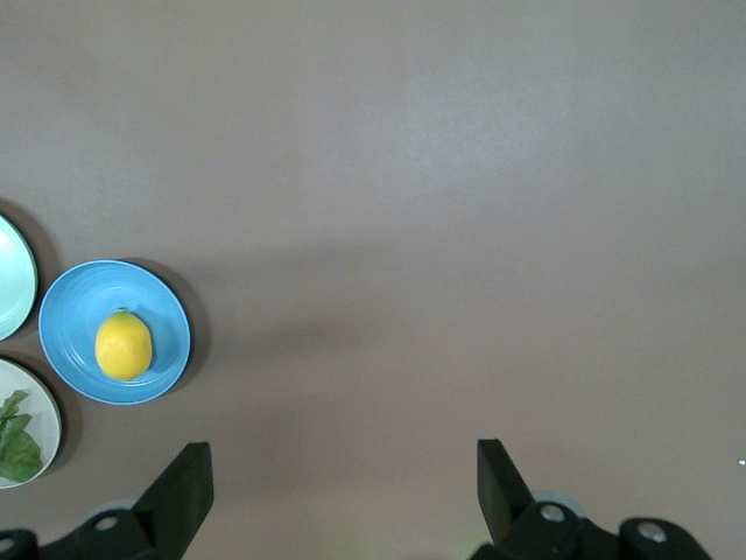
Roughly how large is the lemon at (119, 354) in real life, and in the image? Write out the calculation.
Physical size: about 7.8 cm
Endpoints: (106, 374), (141, 321)
Apparent size = sqrt((141 - 106)^2 + (374 - 321)^2) = 64 px
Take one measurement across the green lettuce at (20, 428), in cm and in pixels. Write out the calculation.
Physical size: about 12.8 cm
Endpoints: (20, 391), (20, 482)
Apparent size = 482 - 391 = 91 px
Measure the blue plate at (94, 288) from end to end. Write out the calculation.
Physical size: about 20.2 cm
Endpoints: (40, 332), (189, 332)
Apparent size = 189 - 40 = 149 px
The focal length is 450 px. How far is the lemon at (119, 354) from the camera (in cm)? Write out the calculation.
Distance from the camera = focal length * physical size / apparent size = 450 * 7.8 / 64 = 54.8 cm
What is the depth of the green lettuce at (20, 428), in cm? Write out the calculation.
Distance from the camera = focal length * physical size / apparent size = 450 * 12.8 / 91 = 63.3 cm
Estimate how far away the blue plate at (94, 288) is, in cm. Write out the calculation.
Distance from the camera = focal length * physical size / apparent size = 450 * 20.2 / 149 = 61.0 cm
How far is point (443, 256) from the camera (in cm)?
58.4
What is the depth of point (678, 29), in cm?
52.3
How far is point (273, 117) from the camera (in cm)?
55.3
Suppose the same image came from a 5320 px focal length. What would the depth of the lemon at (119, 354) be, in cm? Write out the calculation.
Distance from the camera = focal length * physical size / apparent size = 5320 * 7.8 / 64 = 648.4 cm
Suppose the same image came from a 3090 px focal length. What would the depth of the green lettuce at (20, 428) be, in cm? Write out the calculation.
Distance from the camera = focal length * physical size / apparent size = 3090 * 12.8 / 91 = 434.6 cm
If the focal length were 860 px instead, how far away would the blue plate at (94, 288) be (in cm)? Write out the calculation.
Distance from the camera = focal length * physical size / apparent size = 860 * 20.2 / 149 = 116.6 cm
